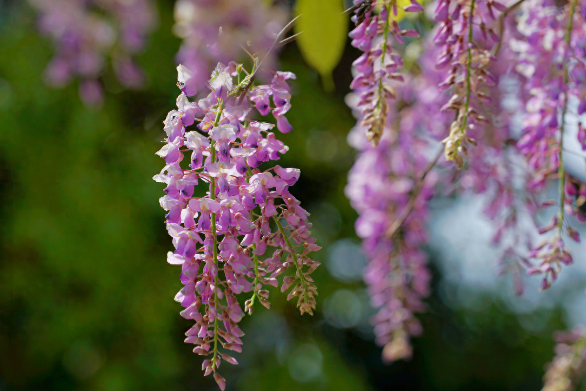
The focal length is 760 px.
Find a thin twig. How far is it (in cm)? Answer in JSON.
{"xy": [414, 196], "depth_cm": 64.2}
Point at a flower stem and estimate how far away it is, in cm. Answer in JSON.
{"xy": [214, 235], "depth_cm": 44.4}
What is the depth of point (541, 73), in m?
0.624
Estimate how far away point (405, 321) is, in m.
0.827
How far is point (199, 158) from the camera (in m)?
0.443
